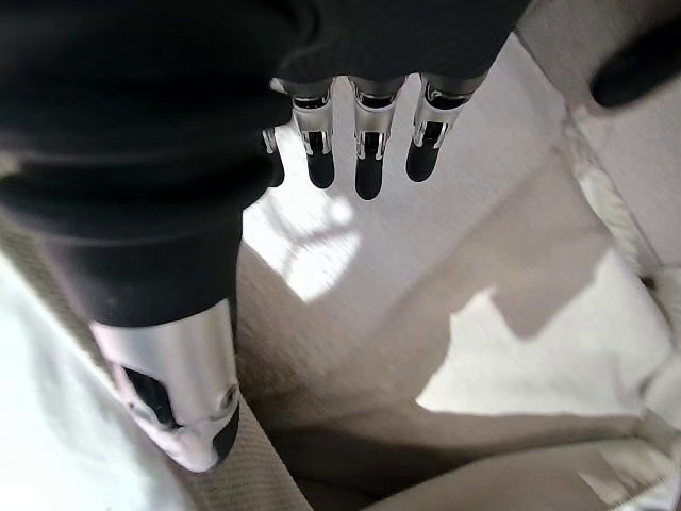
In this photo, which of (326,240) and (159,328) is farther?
(326,240)

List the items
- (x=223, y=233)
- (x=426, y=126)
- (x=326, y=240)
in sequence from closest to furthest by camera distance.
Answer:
(x=223, y=233) < (x=426, y=126) < (x=326, y=240)

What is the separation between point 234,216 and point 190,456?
63 mm

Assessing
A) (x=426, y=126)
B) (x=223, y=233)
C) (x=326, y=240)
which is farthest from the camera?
(x=326, y=240)

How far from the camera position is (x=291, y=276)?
12.41 inches

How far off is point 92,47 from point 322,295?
284 mm

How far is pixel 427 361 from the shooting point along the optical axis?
13.64 inches

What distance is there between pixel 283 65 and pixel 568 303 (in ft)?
1.34

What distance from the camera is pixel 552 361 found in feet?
1.18

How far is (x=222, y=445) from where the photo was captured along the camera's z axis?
0.09m

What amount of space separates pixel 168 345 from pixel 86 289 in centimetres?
1.9

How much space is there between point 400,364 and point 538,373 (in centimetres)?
15.1

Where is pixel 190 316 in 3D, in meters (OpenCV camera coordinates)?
(-0.029, 0.010, 0.072)

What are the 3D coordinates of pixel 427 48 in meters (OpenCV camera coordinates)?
(0.022, -0.049, 0.073)

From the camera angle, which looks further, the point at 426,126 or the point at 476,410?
the point at 476,410

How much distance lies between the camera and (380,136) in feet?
0.54

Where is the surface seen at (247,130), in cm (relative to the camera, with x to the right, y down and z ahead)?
(-1.4, -2.6, 6.1)

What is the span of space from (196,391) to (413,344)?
0.965ft

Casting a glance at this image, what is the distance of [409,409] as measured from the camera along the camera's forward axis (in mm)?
347

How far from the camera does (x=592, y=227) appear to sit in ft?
1.22

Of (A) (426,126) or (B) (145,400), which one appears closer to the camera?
(B) (145,400)

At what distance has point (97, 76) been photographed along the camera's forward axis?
4.5 cm

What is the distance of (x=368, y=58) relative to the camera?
2.83 inches
